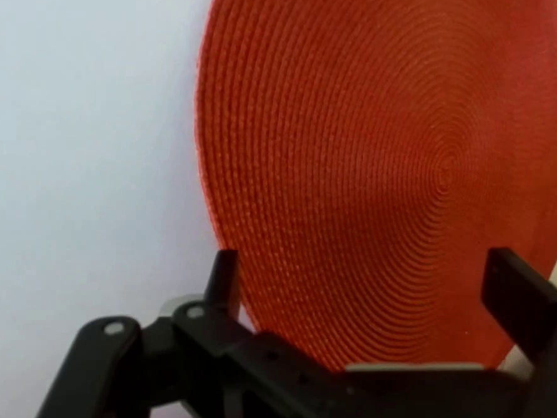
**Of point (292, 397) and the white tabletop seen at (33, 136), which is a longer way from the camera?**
The white tabletop seen at (33, 136)

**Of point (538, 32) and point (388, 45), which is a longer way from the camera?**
Point (538, 32)

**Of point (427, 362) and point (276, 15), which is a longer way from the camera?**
Point (427, 362)

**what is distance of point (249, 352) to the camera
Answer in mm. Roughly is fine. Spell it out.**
Ninety-two millimetres

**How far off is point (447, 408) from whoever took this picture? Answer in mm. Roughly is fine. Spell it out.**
Eighty-five millimetres

